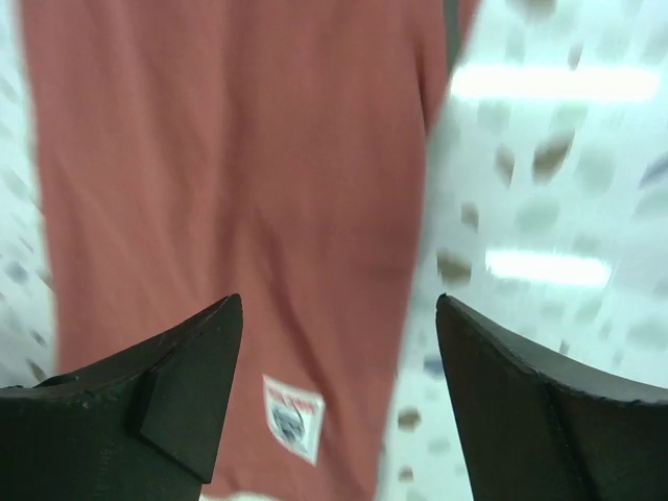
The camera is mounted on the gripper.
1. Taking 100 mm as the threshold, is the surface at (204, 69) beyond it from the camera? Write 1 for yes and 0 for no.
1
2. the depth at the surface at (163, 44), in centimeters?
21.0 cm
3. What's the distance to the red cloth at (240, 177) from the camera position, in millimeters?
223 mm
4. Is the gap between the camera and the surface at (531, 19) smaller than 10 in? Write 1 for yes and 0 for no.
1
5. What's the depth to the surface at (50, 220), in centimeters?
25.9 cm
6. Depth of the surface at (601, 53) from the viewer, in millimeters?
172 mm
